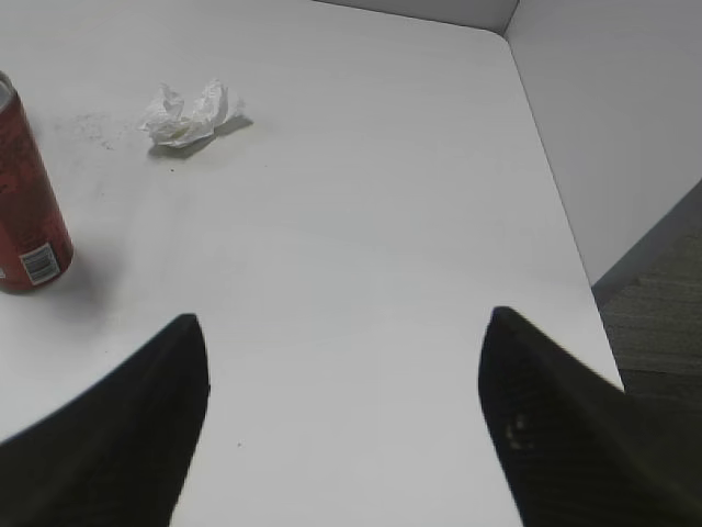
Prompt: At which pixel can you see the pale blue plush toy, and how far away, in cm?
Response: I don't see a pale blue plush toy.

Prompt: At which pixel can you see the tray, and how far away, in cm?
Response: I don't see any tray in this image.

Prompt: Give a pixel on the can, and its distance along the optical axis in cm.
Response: [27, 202], 30.9 cm

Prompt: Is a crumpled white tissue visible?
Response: yes

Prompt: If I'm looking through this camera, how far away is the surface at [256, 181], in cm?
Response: Somewhere near 44.8 cm.

